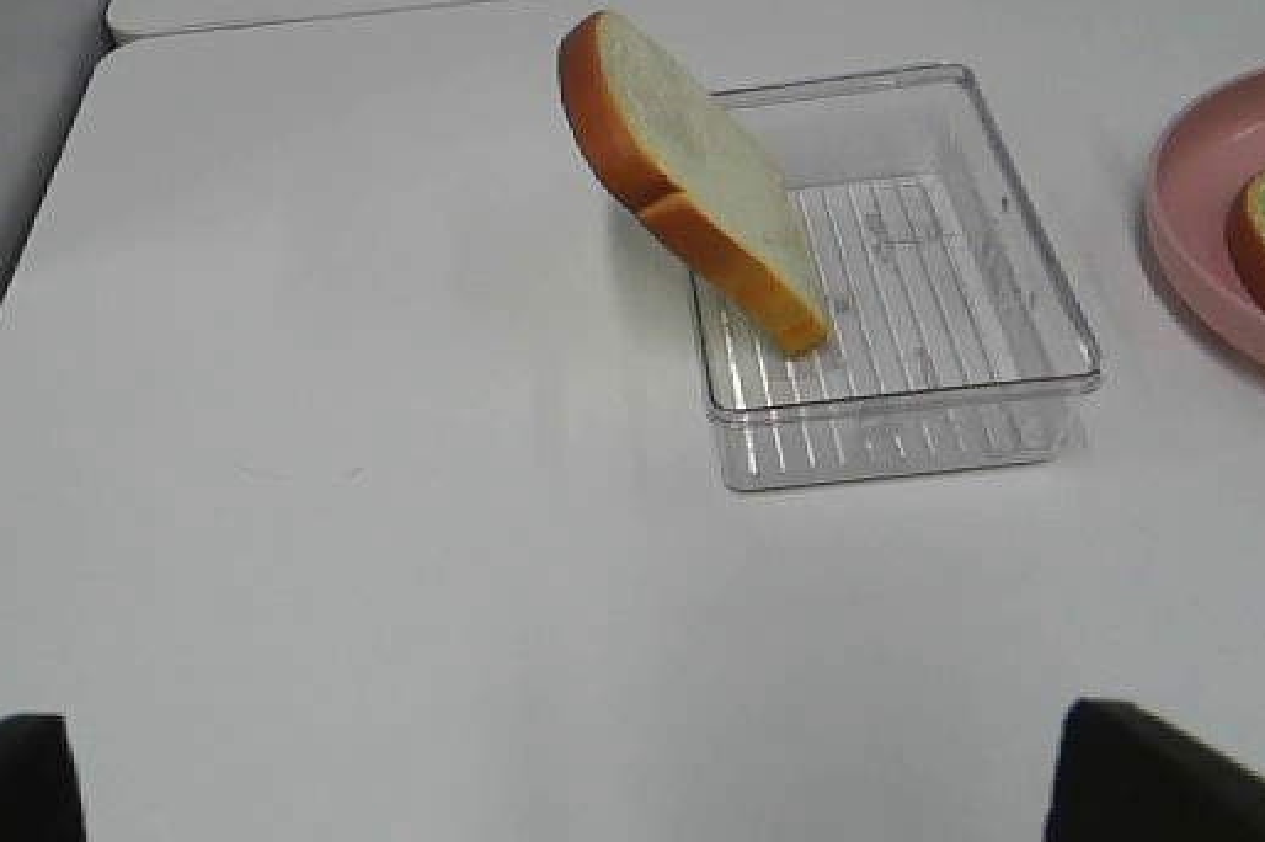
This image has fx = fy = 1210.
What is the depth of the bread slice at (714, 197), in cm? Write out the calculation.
Real size ~ 14.5 cm
Edge pixels: (561, 44), (826, 309)
Size in the image = sqrt((826 - 561)**2 + (309 - 44)**2) = 375 px
Depth = focal length * real size / size in the image = 1210 * 14.5 / 375 = 46.8 cm
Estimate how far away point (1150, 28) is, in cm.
60.7
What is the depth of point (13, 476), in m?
0.488
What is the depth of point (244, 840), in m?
0.380
